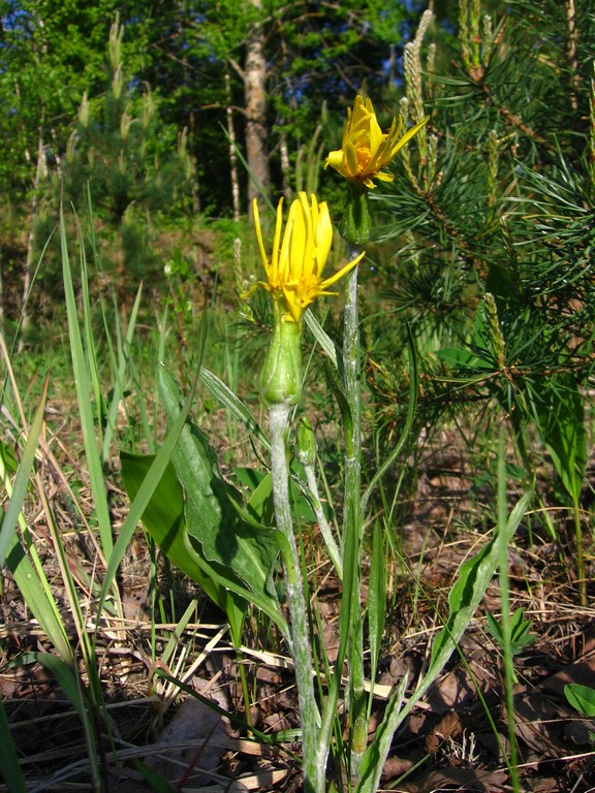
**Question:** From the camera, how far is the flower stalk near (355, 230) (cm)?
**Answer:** 22.7

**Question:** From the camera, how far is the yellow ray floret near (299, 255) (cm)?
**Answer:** 19.9

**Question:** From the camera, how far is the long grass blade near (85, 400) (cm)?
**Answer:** 28.5

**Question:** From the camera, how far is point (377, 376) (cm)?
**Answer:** 39.6

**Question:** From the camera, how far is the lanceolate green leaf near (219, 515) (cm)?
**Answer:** 26.2

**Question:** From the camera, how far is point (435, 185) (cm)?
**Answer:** 37.3

